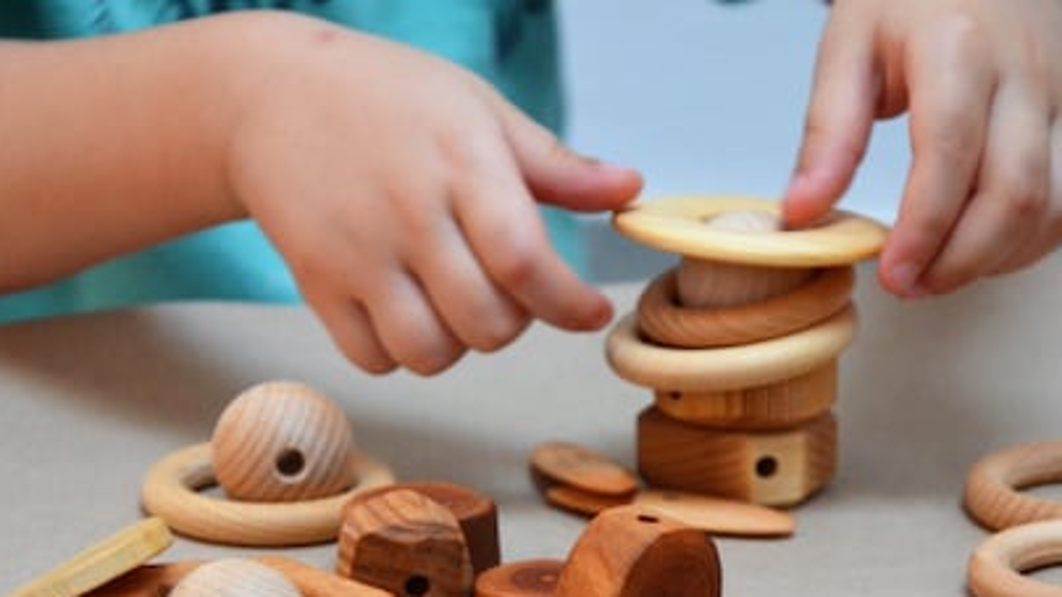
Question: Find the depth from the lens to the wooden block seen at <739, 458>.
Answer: I'd say 88.3 cm.

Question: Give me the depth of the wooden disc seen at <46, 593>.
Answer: Maybe 75.4 cm.

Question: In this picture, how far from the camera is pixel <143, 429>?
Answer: Around 96.3 cm.

